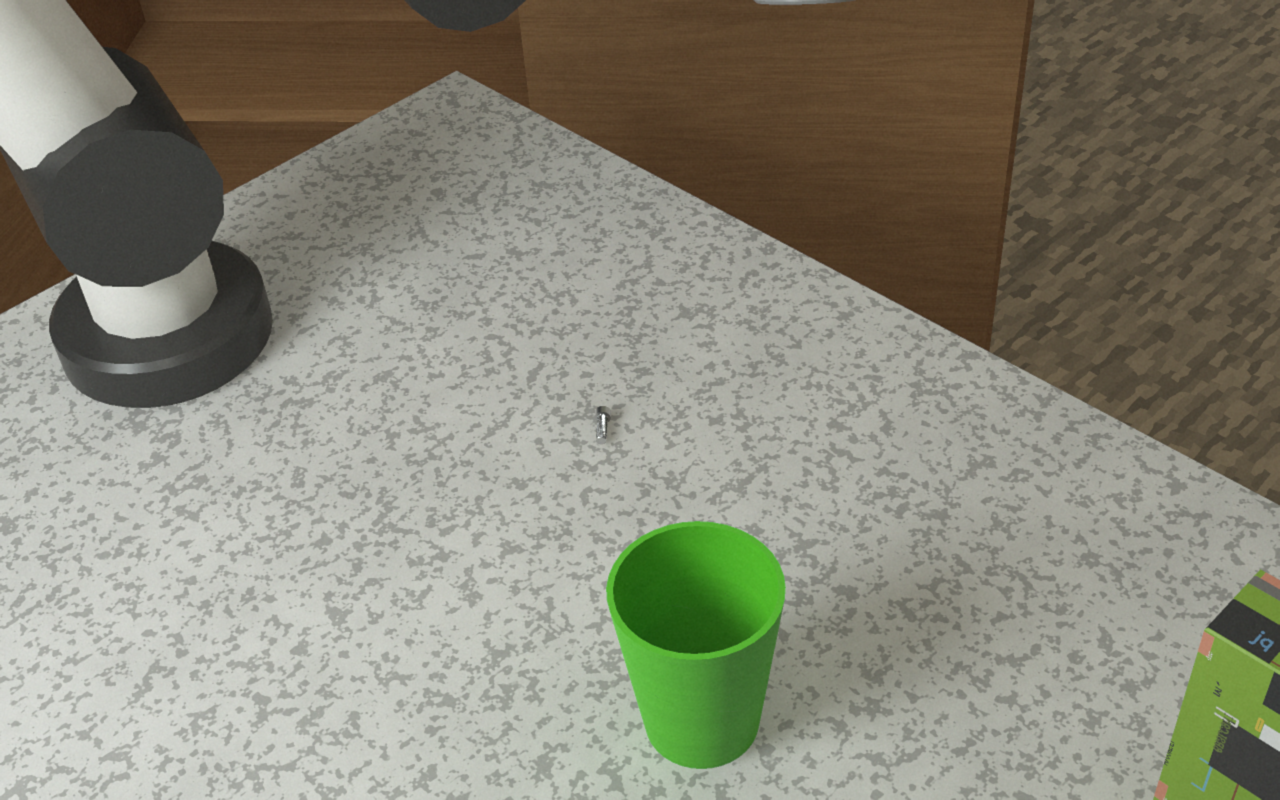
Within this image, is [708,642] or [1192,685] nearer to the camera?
[1192,685]

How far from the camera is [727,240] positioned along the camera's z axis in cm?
101.3

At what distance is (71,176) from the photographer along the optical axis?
0.815 m

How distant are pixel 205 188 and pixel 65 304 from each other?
0.151m

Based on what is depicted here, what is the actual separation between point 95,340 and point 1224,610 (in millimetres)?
647

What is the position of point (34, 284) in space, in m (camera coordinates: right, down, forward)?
(-0.564, -0.107, 1.454)

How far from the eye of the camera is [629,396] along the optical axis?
2.985 feet

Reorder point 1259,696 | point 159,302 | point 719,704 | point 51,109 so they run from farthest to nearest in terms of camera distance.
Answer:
point 159,302
point 51,109
point 719,704
point 1259,696

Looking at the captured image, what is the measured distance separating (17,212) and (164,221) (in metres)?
0.637

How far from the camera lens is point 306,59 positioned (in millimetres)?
1529

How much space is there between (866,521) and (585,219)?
12.62 inches

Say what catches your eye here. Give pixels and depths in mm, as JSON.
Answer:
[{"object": "cup", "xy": [698, 613], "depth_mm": 733}]

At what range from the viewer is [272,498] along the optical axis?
865 millimetres

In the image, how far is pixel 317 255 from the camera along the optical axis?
40.40 inches

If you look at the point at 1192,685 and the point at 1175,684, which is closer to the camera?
the point at 1192,685

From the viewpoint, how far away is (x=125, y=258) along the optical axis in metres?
0.859

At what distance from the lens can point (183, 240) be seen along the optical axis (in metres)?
0.871

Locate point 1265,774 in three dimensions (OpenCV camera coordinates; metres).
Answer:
(0.233, 0.140, 0.583)
